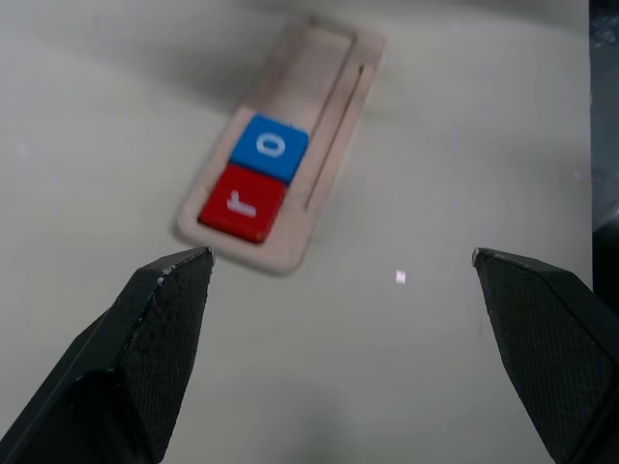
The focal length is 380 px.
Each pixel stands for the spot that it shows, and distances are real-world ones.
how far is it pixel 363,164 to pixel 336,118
3.2 centimetres
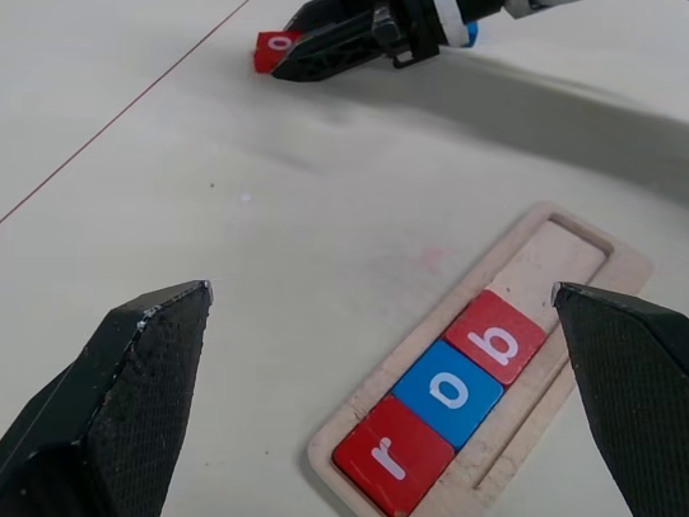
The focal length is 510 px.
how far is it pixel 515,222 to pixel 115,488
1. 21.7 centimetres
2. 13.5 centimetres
1.
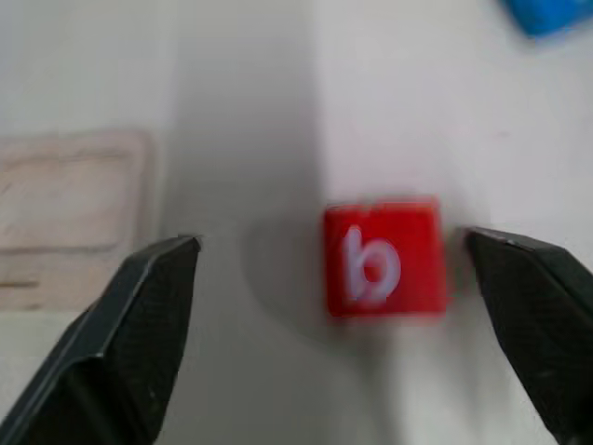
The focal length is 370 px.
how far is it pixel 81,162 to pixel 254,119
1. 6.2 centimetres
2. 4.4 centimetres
1.
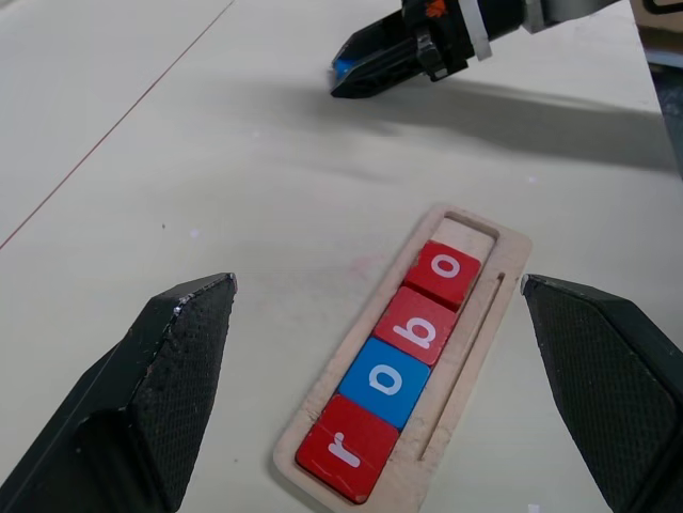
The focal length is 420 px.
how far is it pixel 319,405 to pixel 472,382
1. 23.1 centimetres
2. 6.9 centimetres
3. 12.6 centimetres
2.
